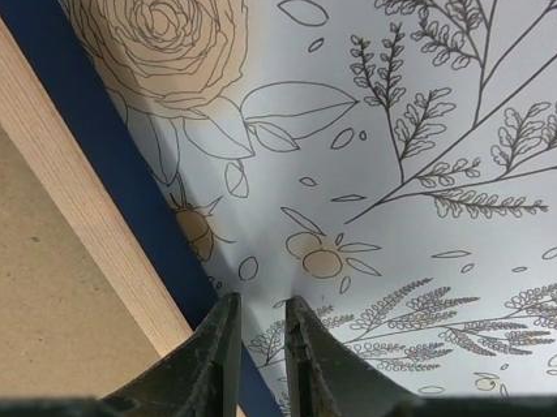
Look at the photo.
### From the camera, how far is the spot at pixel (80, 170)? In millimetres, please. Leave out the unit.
117

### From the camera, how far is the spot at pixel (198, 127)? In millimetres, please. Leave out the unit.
122

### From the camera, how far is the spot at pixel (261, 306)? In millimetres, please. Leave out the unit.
153

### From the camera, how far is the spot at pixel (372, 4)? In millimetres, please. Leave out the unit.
101

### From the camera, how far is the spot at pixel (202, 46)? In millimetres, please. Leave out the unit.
111

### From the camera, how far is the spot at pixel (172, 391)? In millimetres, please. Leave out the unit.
79

